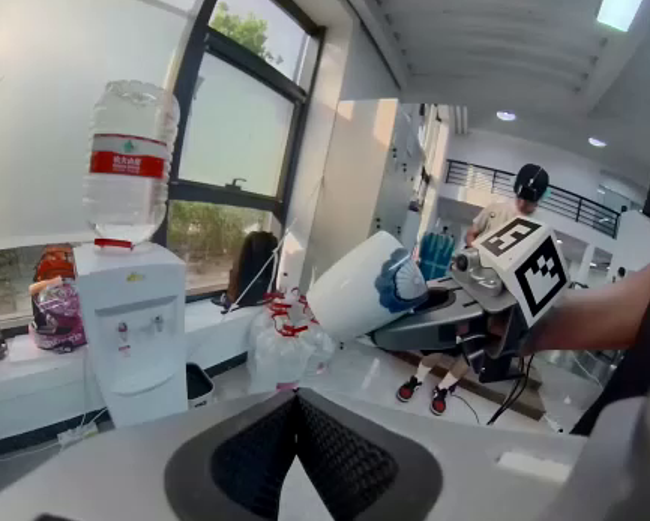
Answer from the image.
The bottle at (129, 165) appears at a camera distance of 0.43 metres.
The spot at pixel (308, 367) has a depth from the camera of 1.14 metres.
The distance from the camera to the spot at pixel (328, 75) comes out to 1.48 metres.
The z-distance from the camera to the spot at pixel (467, 155) is 6.42 metres.
Measured from the camera, the spot at pixel (273, 141) is 1.50 metres away.
